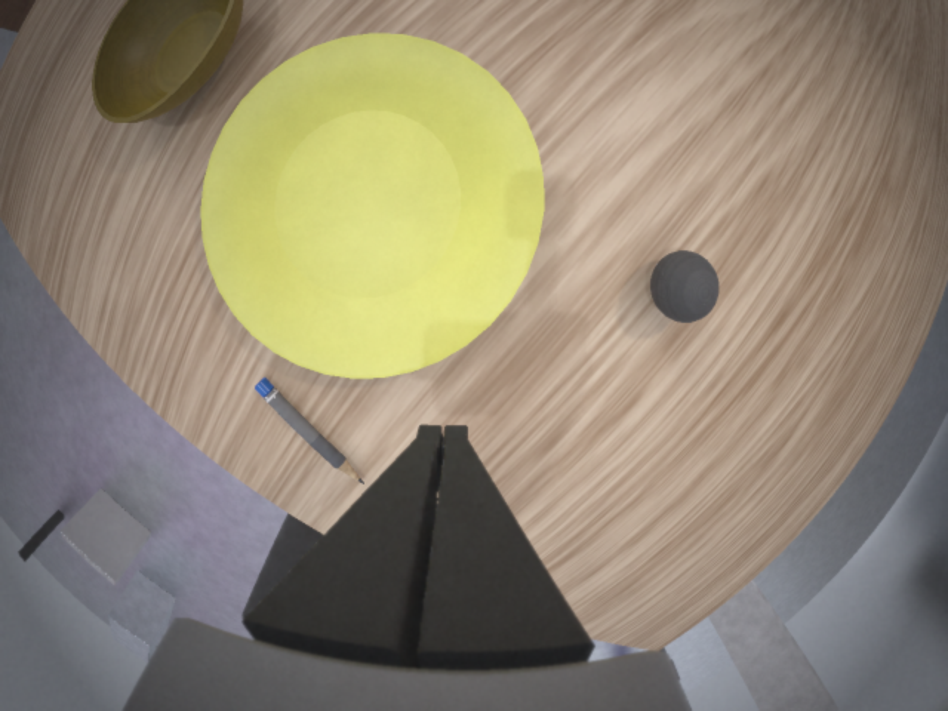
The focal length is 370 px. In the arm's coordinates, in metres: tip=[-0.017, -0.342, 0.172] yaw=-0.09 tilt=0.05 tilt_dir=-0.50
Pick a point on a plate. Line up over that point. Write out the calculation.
Plate: pixel (372, 205)
Going straight down, the gripper lands at: (445, 372)
Offset right in the picture ≈ -0.036 m
Offset up in the picture ≈ 0.091 m
Picture right, in the arm's axes = (cos(yaw), sin(yaw)) = (cos(-0.09), sin(-0.09)) = (0.996, -0.090)
Picture up, in the arm's axes = (-sin(yaw), cos(yaw)) = (0.090, 0.996)
Move = offset right · picture right + offset up · picture up = -0.036 · (0.996, -0.090) + 0.091 · (0.090, 0.996) = (-0.028, 0.094) m
New position = tip + move = (-0.017, -0.342) + (-0.028, 0.094) = (-0.045, -0.248) m
Length of the move = √((-0.028)² + 0.094²) = 0.098 m
Lined up before moving (within 0.02 m)? 0.098 ≥ 0.02, so no
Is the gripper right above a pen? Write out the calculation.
Pen: pixel (304, 428)
Going straight down, the gripper lands at: (445, 372)
Offset right in the picture ≈ -0.086 m
Offset up in the picture ≈ -0.032 m
Picture right, in the arm's axes = (cos(yaw), sin(yaw)) = (cos(-0.09), sin(-0.09)) = (0.996, -0.090)
Picture up, in the arm's axes = (-sin(yaw), cos(yaw)) = (0.090, 0.996)
Move = offset right · picture right + offset up · picture up = -0.086 · (0.996, -0.090) + (-0.032) · (0.090, 0.996) = (-0.089, -0.024) m
New position = tip + move = (-0.017, -0.342) + (-0.089, -0.024) = (-0.106, -0.366) m
Length of the move = √((-0.089)² + (-0.024)²) = 0.092 m
Lined up (within 0.02 m)? 0.092 ≥ 0.02, so no
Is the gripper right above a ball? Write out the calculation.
Ball: pixel (685, 286)
Going straight down, the gripper lands at: (445, 372)
Offset right in the picture ≈ 0.118 m
Offset up in the picture ≈ 0.056 m
Picture right, in the arm's axes = (cos(yaw), sin(yaw)) = (cos(-0.09), sin(-0.09)) = (0.996, -0.090)
Picture up, in the arm's axes = (-sin(yaw), cos(yaw)) = (0.090, 0.996)
Move = offset right · picture right + offset up · picture up = 0.118 · (0.996, -0.090) + 0.056 · (0.090, 0.996) = (0.123, 0.045) m
New position = tip + move = (-0.017, -0.342) + (0.123, 0.045) = (0.106, -0.297) m
Length of the move = √(0.123² + 0.045²) = 0.131 m
Lined up (within 0.02 m)? 0.131 ≥ 0.02, so no
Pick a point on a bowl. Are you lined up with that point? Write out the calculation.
Bowl: pixel (172, 65)
Going straight down, the gripper lands at: (445, 372)
Offset right in the picture ≈ -0.174 m
Offset up in the picture ≈ 0.205 m
Picture right, in the arm's axes = (cos(yaw), sin(yaw)) = (cos(-0.09), sin(-0.09)) = (0.996, -0.090)
Picture up, in the arm's axes = (-sin(yaw), cos(yaw)) = (0.090, 0.996)
Move = offset right · picture right + offset up · picture up = -0.174 · (0.996, -0.090) + 0.205 · (0.090, 0.996) = (-0.155, 0.220) m
New position = tip + move = (-0.017, -0.342) + (-0.155, 0.220) = (-0.172, -0.122) m
Length of the move = √((-0.155)² + 0.220²) = 0.269 m
Lined up (within 0.02 m)? 0.269 ≥ 0.02, so no
